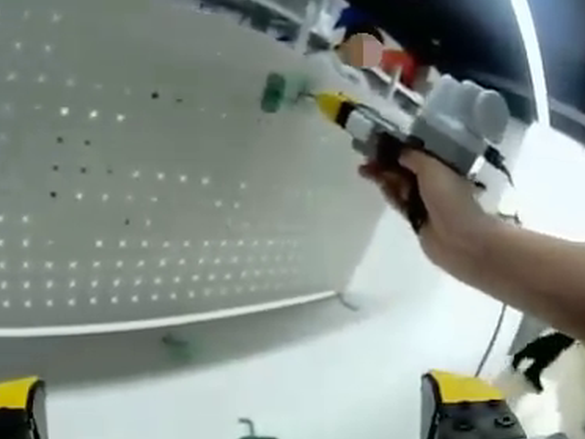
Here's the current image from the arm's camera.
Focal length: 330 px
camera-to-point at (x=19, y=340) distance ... 0.262 metres
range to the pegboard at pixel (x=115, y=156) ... 0.266 metres
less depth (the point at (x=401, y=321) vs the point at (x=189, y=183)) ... the point at (x=189, y=183)
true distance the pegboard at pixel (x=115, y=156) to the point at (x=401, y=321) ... 0.617 metres
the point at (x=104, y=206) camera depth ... 0.281 metres
